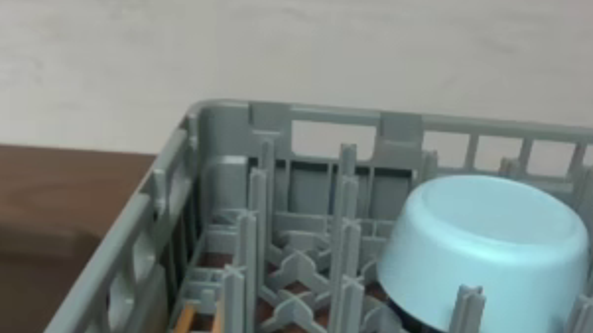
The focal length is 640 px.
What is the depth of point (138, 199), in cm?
31.7
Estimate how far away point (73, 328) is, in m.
0.23
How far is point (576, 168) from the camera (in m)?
0.46
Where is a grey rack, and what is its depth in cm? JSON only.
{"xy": [253, 227], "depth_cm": 38.2}
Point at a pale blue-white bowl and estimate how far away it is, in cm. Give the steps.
Location: (489, 235)
Edges: (394, 228), (581, 290)
Size in pixels = √((581 − 394)² + (290 − 228)²) = 197 px
Real size ≈ 10.0 cm
Depth = focal length × real size ÷ size in pixels = 640 × 10.0 ÷ 197 = 32.5 cm
